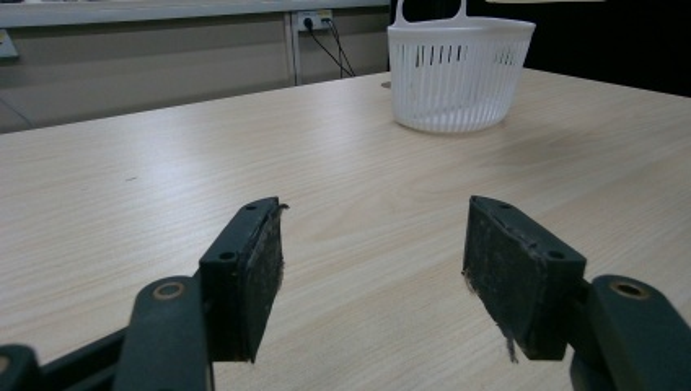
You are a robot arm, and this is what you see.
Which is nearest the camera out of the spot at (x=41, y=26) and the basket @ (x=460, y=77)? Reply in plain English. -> I'd say the basket @ (x=460, y=77).
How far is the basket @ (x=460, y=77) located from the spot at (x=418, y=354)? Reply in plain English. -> Somewhere around 254 millimeters.
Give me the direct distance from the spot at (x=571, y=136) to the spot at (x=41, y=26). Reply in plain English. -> The distance is about 1587 millimeters.
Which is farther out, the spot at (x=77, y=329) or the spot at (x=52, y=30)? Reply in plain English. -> My answer is the spot at (x=52, y=30).
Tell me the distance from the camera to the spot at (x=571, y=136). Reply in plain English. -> It's roughly 346 millimeters from the lens.
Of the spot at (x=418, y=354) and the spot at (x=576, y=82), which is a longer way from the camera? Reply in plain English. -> The spot at (x=576, y=82) is further away.
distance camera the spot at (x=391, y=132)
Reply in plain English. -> About 358 millimeters from the camera.
